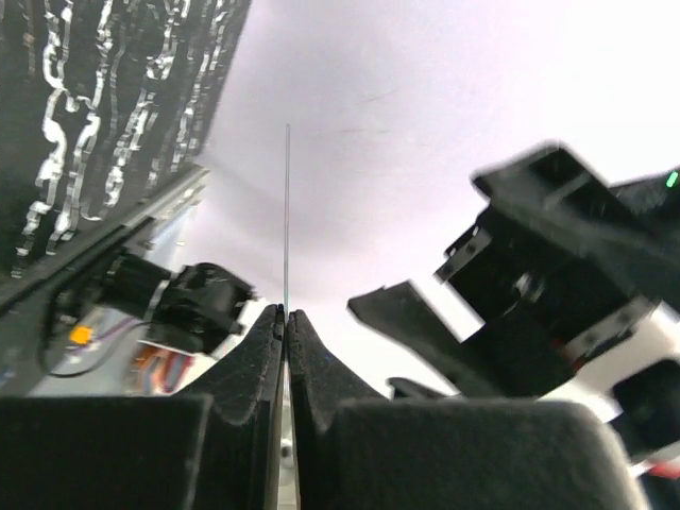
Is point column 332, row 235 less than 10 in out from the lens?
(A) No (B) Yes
A
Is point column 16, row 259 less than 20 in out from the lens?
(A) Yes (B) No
A
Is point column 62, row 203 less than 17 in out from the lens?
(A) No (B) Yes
B
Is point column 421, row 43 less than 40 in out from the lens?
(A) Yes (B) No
A
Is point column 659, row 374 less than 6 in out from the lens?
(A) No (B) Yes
A
